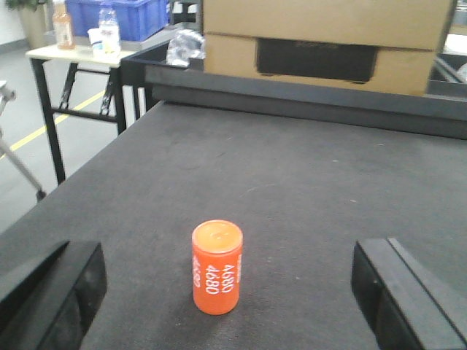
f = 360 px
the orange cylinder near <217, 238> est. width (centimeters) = 4.3
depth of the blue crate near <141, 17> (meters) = 1.372
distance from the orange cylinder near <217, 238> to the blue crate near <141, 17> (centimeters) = 125.0
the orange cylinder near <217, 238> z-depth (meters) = 0.325
